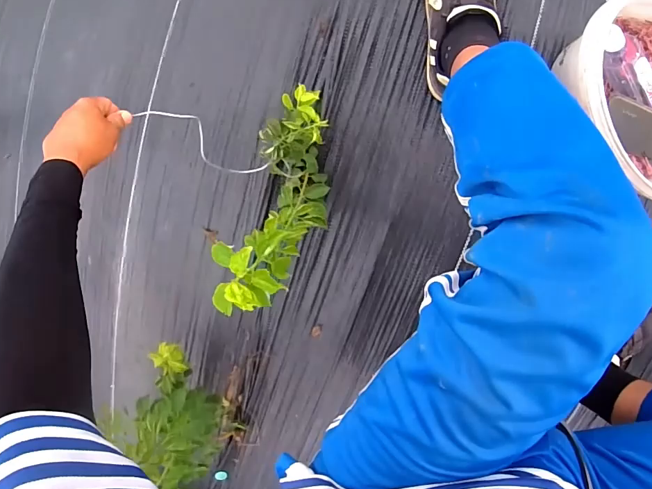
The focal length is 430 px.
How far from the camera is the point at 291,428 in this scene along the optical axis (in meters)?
0.790

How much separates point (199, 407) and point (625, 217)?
61.6cm

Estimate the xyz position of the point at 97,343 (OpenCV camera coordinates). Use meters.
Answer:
(-0.563, 0.241, 0.928)

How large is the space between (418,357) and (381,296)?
0.385 meters

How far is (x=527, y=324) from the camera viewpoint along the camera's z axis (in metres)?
0.224

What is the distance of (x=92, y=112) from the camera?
0.371 m

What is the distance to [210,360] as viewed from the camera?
31.26 inches

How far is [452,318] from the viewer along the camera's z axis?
27.3cm

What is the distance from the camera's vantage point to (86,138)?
0.347m

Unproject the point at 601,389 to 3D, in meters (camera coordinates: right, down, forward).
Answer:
(0.403, 0.204, 0.498)

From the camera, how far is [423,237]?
0.660 metres

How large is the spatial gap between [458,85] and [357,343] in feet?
1.568

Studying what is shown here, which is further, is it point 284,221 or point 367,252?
point 367,252

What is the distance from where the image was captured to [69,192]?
324 millimetres

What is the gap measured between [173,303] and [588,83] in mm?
761

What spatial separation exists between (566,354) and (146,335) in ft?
2.680

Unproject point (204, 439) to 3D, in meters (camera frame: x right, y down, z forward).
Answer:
(-0.218, 0.353, 0.693)

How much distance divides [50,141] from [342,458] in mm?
428

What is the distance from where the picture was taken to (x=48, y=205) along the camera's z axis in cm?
29.8
